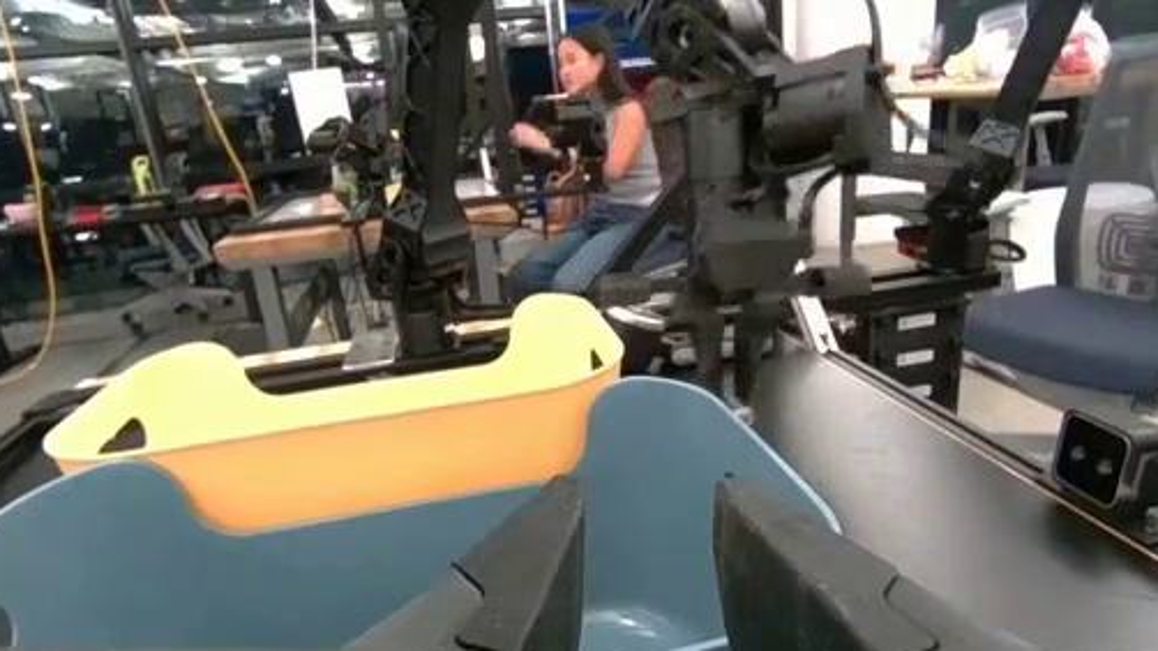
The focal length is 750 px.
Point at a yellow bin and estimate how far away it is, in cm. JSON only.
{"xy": [337, 451], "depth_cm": 33.4}
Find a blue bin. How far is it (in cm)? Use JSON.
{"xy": [107, 573], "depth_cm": 30.5}
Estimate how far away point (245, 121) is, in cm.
389.5
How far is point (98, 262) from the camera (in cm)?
401.3
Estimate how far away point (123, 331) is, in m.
3.936
